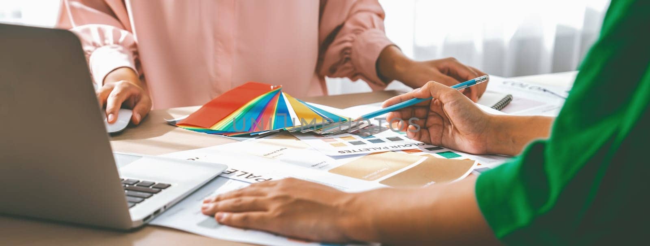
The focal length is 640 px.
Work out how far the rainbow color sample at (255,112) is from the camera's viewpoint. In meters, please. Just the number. 0.924
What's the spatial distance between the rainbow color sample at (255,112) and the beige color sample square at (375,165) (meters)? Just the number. 0.248
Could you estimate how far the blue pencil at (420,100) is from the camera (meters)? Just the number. 0.889
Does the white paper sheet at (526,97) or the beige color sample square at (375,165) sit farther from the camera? white paper sheet
